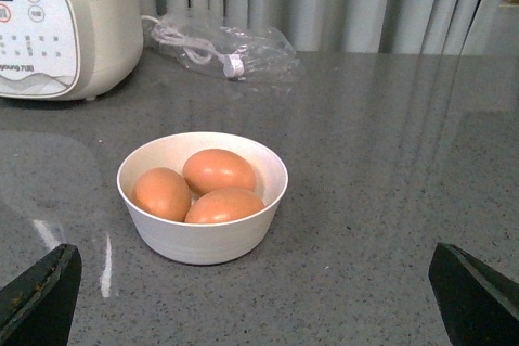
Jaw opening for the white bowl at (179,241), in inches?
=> 4.2 inches.
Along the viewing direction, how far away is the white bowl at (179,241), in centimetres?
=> 26.5 centimetres.
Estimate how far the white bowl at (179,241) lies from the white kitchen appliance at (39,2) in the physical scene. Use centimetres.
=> 29.9 centimetres.
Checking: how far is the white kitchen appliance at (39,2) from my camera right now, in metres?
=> 0.423 metres.
